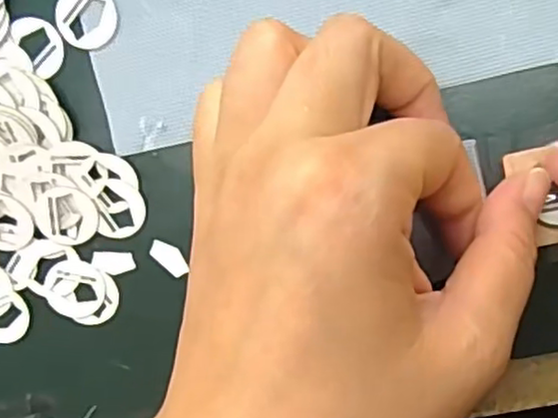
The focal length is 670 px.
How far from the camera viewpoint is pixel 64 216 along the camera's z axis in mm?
220

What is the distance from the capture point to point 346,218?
0.140m

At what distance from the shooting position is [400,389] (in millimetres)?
143

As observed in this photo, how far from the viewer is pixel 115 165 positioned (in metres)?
0.217

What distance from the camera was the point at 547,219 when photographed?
18.9 cm

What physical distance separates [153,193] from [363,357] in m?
0.101

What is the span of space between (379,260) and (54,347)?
0.129m

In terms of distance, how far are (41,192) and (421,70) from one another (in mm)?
119

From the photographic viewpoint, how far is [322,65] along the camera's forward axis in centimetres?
16.7

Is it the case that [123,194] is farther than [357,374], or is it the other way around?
[123,194]

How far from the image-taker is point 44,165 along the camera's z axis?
0.217 m

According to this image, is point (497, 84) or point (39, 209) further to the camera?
point (39, 209)

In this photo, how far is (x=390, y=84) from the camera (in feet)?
0.590

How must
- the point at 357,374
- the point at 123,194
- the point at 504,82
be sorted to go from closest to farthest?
the point at 357,374, the point at 504,82, the point at 123,194

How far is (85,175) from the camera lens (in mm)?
217

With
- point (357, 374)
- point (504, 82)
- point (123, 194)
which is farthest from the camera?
point (123, 194)

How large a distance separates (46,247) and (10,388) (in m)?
0.048

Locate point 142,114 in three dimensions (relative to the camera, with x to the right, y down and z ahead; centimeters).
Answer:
(-3.9, -2.8, 21.5)

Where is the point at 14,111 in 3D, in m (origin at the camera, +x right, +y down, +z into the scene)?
(-0.075, -0.028, 0.216)

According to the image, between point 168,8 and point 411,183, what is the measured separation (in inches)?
4.00

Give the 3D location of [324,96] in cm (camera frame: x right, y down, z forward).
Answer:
(1.2, -2.7, 16.4)

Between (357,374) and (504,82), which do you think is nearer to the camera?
(357,374)
